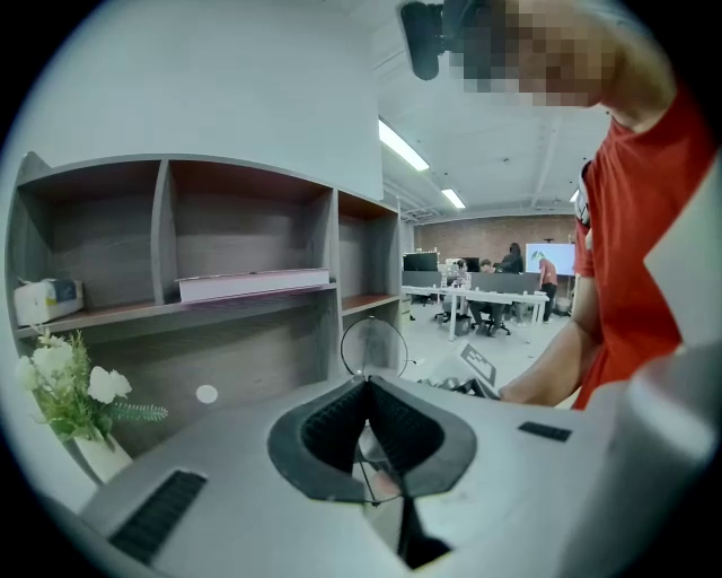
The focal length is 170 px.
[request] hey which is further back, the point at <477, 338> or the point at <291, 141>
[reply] point at <477, 338>
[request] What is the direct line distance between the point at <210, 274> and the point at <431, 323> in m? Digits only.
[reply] 3.34
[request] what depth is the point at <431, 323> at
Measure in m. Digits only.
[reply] 3.11
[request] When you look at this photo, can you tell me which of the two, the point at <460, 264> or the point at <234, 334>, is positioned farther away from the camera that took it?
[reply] point at <460, 264>
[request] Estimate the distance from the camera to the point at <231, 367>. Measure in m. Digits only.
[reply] 0.32
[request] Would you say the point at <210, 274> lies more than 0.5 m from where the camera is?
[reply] nope
